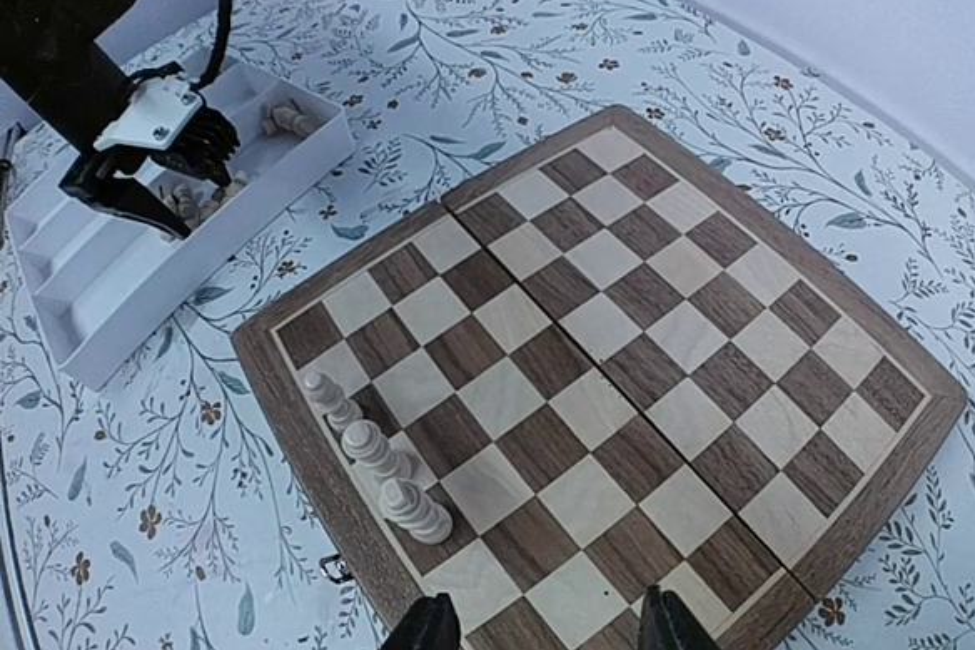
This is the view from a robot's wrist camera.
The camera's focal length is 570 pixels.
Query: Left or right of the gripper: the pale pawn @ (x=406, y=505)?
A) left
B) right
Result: A
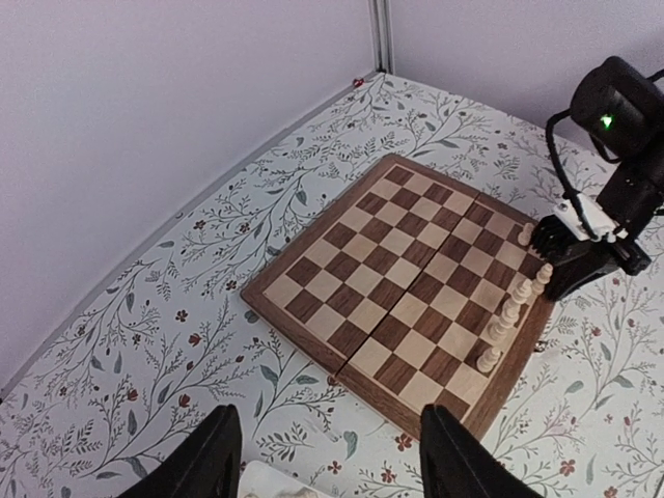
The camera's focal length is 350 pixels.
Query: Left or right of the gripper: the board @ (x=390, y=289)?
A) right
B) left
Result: A
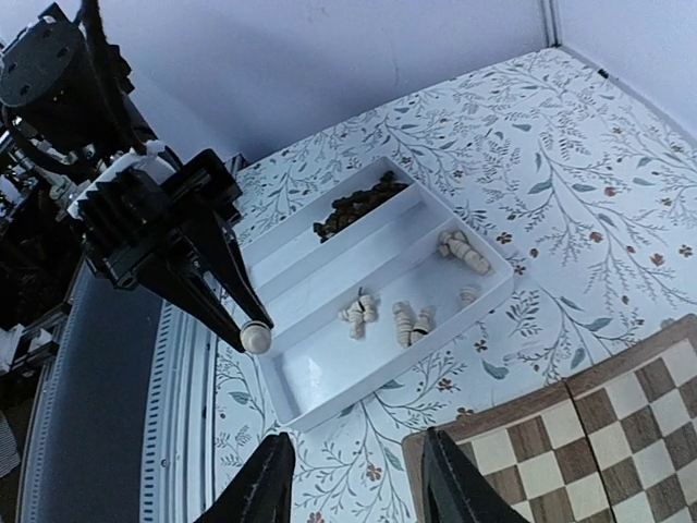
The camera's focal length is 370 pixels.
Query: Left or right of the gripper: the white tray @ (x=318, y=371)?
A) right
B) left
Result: B
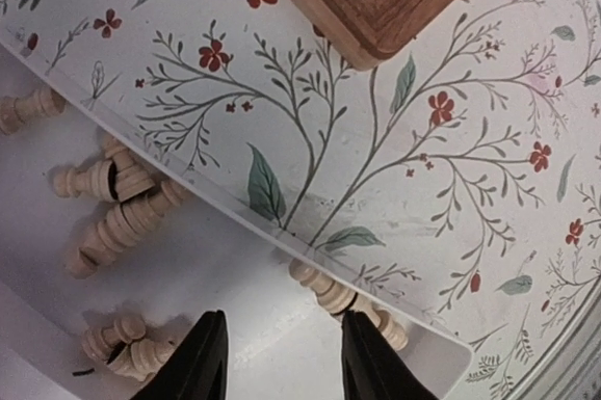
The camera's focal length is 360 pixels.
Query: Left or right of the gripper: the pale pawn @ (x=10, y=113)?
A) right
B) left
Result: B
